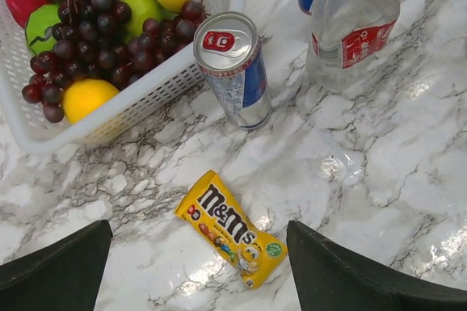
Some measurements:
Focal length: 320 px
Q: In pixel coordinates with the origin at the top-left and y increasing downward, which has the smaller y value: the bottle at (352,22) or the yellow fruit at (87,94)?
A: The bottle
Q: In a copy of this image mirrored left-to-right, is the bottle at (352,22) to the right or left of the yellow fruit at (87,94)?
A: Left
Q: To put a marker next to the yellow fruit at (87,94) on the side farthest from the bottle at (352,22), should it go on the left or right of the yellow fruit at (87,94) in the photo?
A: Left
Q: After exchanging the positions of the yellow fruit at (87,94) and the bottle at (352,22), would the camera see the bottle at (352,22) as the nearer of the two?
A: No
Q: Considering only the yellow fruit at (87,94) and the bottle at (352,22), is the bottle at (352,22) in the foreground or the background?
A: The foreground
